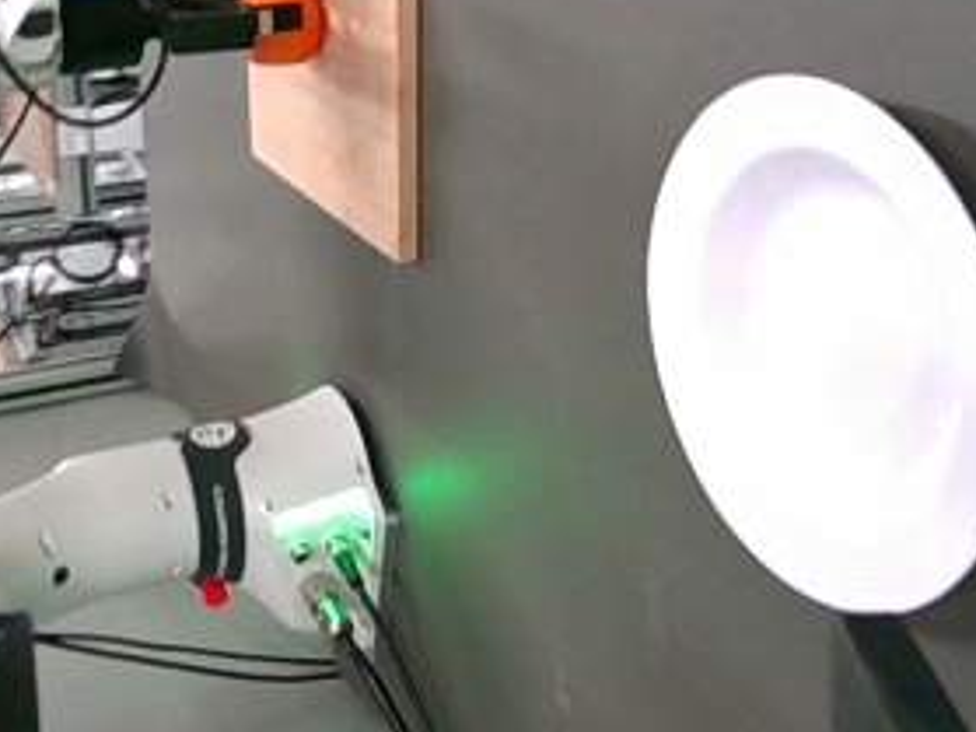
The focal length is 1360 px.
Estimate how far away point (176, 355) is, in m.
1.647
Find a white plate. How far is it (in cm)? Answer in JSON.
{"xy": [830, 341], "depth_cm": 57.7}
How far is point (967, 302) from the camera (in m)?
0.475
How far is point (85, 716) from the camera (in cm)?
110.8
